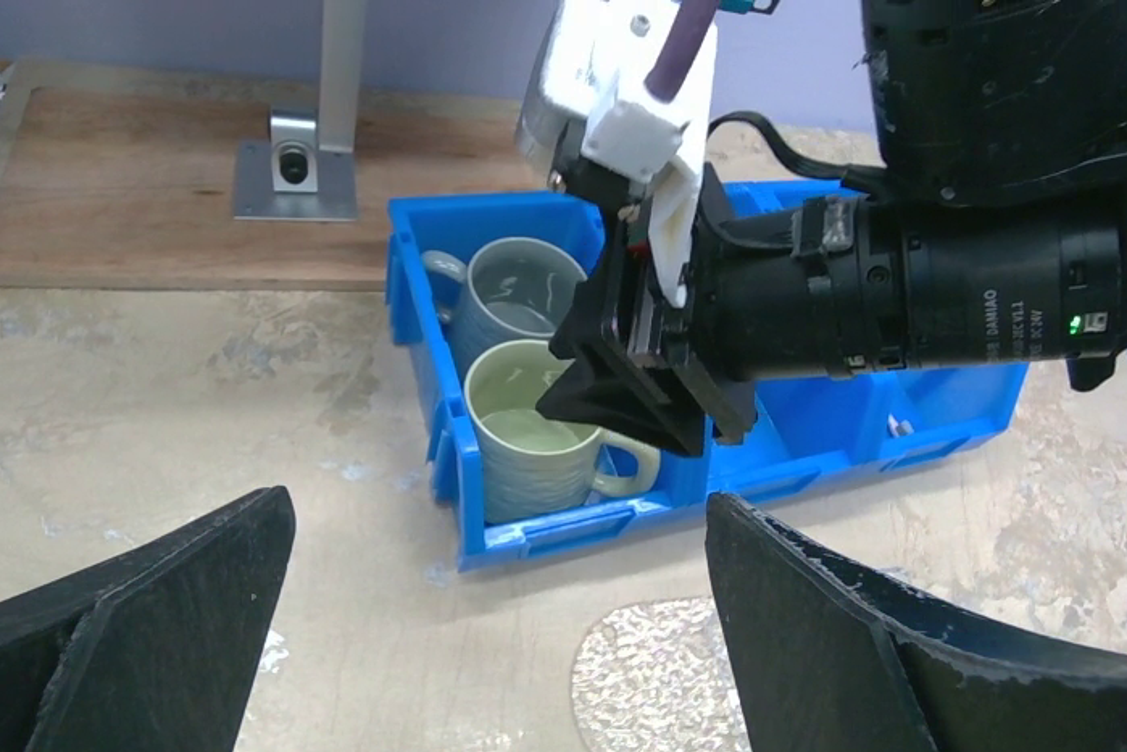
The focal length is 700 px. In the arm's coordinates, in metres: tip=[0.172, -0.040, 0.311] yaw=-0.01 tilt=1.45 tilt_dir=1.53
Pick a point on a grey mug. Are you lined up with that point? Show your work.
Grey mug: at (519, 278)
Going straight down, the gripper lands at: (408, 737)
Gap right in the picture ≈ 0.048 m
Gap up in the picture ≈ 0.303 m
Picture right, in the arm's axes = (cos(yaw), sin(yaw)) = (cos(-0.01), sin(-0.01)) = (1.000, -0.010)
Picture up, in the arm's axes = (-sin(yaw), cos(yaw)) = (0.010, 1.000)
Move = gap right × picture right + gap up × picture up = 0.048 × (1.000, -0.010) + 0.303 × (0.010, 1.000) = (0.051, 0.303) m
Goal = tip + move = (0.172, -0.040) + (0.051, 0.303) = (0.223, 0.263) m
Distance to move = √(0.051² + 0.303²) = 0.307 m
Lined up (within 0.02 m)? 0.307 ≥ 0.02, so no
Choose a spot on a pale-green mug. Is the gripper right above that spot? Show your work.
Pale-green mug: at (500, 378)
Going straight down, the gripper lands at: (408, 737)
Gap right in the picture ≈ 0.035 m
Gap up in the picture ≈ 0.204 m
Picture right, in the arm's axes = (cos(yaw), sin(yaw)) = (cos(-0.01), sin(-0.01)) = (1.000, -0.010)
Picture up, in the arm's axes = (-sin(yaw), cos(yaw)) = (0.010, 1.000)
Move = gap right × picture right + gap up × picture up = 0.035 × (1.000, -0.010) + 0.204 × (0.010, 1.000) = (0.037, 0.204) m
Goal = tip + move = (0.172, -0.040) + (0.037, 0.204) = (0.209, 0.164) m
Distance to move = √(0.037² + 0.204²) = 0.207 m
Lined up (within 0.02 m)? 0.207 ≥ 0.02, so no
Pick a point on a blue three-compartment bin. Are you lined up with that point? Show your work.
Blue three-compartment bin: at (823, 436)
Going straight down, the gripper lands at: (408, 737)
Gap right in the picture ≈ 0.291 m
Gap up in the picture ≈ 0.212 m
Picture right, in the arm's axes = (cos(yaw), sin(yaw)) = (cos(-0.01), sin(-0.01)) = (1.000, -0.010)
Picture up, in the arm's axes = (-sin(yaw), cos(yaw)) = (0.010, 1.000)
Move = gap right × picture right + gap up × picture up = 0.291 × (1.000, -0.010) + 0.212 × (0.010, 1.000) = (0.293, 0.209) m
Goal = tip + move = (0.172, -0.040) + (0.293, 0.209) = (0.465, 0.169) m
Distance to move = √(0.293² + 0.209²) = 0.360 m
Lined up (within 0.02 m)? 0.360 ≥ 0.02, so no
